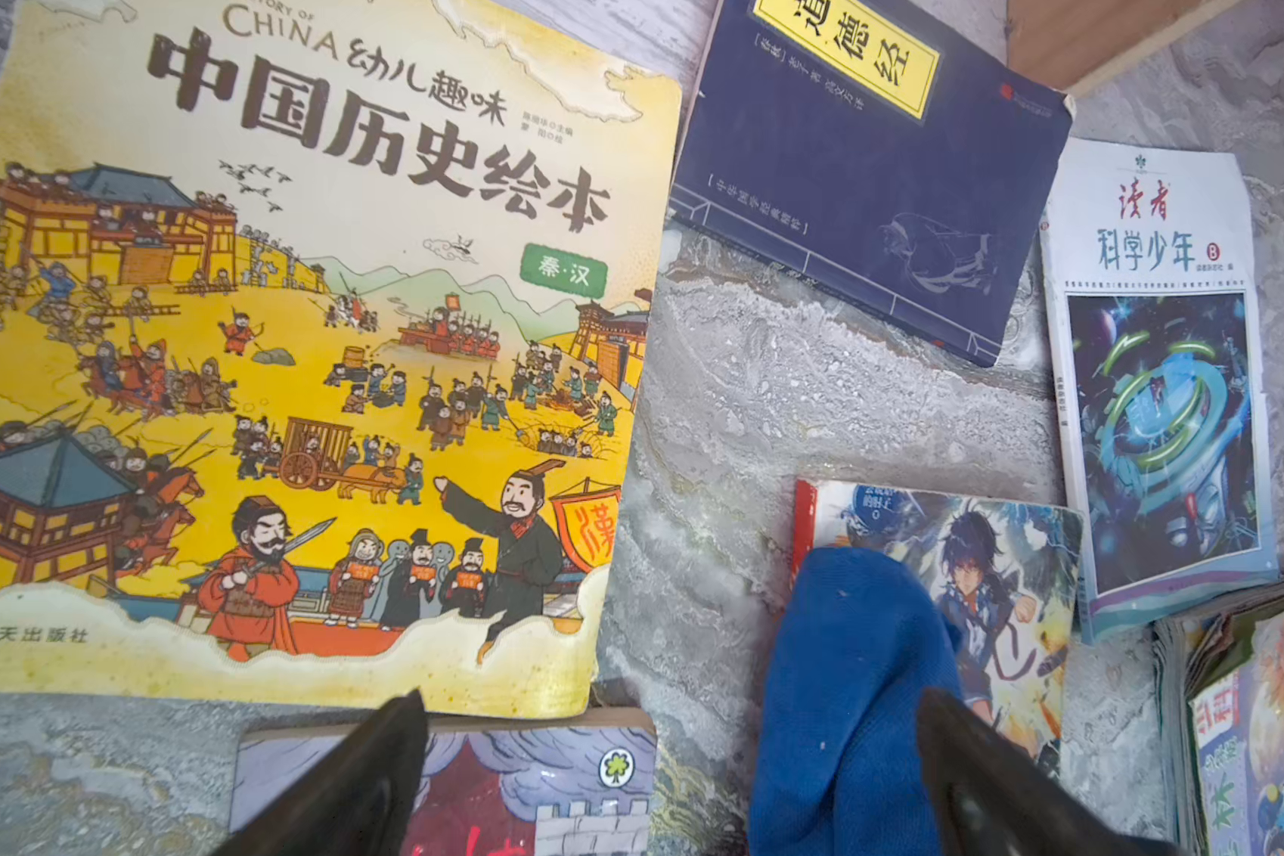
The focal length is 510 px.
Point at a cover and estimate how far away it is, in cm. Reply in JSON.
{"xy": [1148, 215], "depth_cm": 30.9}
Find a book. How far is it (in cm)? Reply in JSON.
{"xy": [870, 148], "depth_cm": 23.0}
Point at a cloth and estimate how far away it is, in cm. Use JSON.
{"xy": [840, 826], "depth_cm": 18.7}
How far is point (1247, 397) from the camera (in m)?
0.330
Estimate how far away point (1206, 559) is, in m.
0.315
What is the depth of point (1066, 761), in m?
0.275
